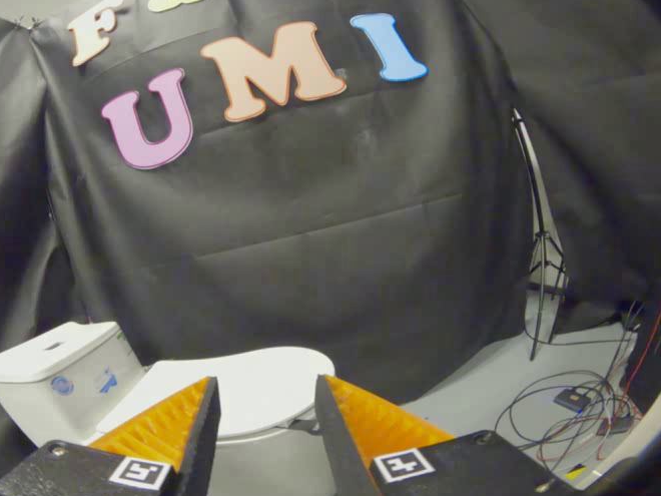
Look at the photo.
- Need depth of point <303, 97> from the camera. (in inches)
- Approximately 29.8 inches.
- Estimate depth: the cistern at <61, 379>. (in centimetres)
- About 34.6 centimetres.
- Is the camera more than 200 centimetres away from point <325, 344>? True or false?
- False
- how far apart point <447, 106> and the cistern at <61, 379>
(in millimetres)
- They're about 1144 millimetres apart.
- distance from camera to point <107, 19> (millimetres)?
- I'd estimate 637 millimetres.
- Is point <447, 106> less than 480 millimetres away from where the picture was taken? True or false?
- False
